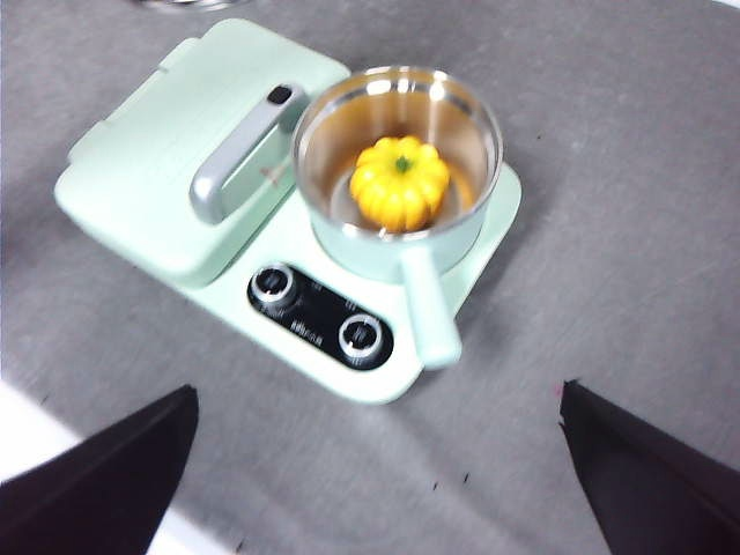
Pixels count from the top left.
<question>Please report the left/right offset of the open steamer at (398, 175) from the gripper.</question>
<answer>15 millimeters right</answer>
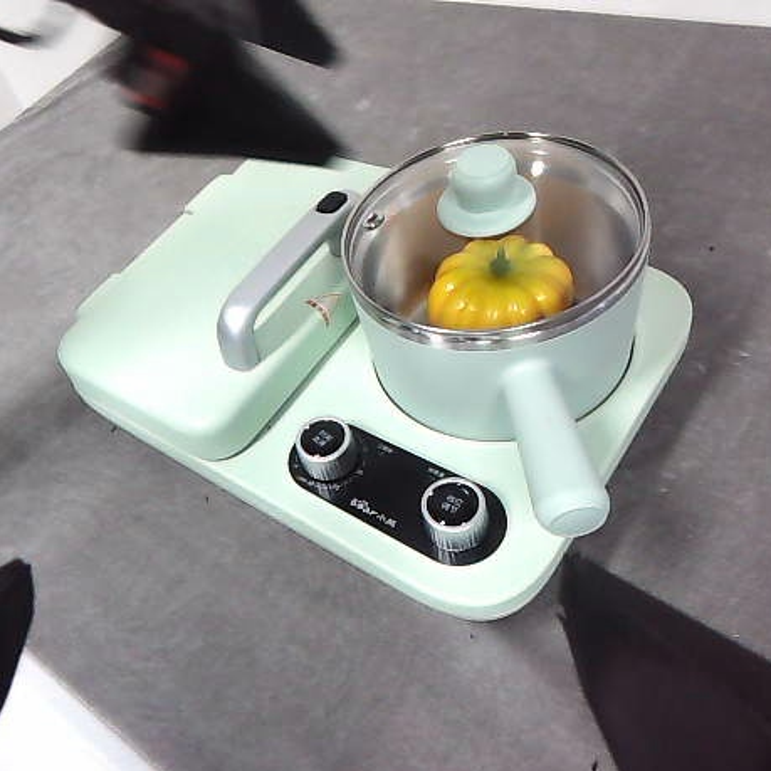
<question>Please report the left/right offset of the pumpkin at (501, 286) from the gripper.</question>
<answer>114 millimeters right</answer>
